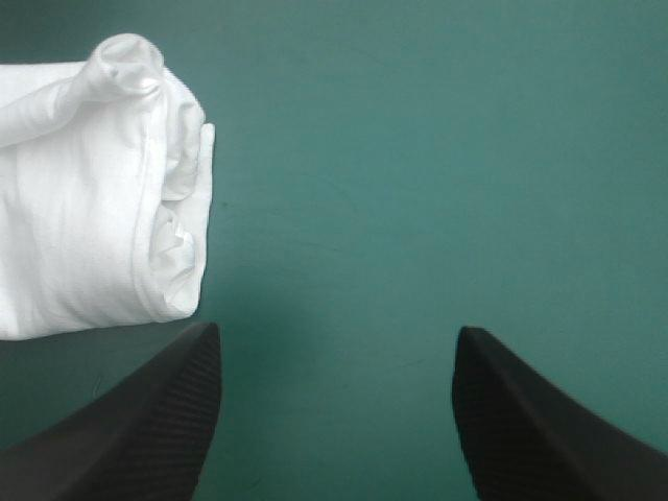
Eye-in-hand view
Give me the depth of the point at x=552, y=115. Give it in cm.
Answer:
34.6 centimeters
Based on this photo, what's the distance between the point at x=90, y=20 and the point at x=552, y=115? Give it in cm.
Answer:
29.4 centimeters
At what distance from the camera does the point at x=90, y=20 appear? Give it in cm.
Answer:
30.1 centimeters
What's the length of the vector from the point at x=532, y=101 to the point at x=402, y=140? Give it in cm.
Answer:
9.5 centimeters
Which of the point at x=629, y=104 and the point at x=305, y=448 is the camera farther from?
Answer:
the point at x=629, y=104
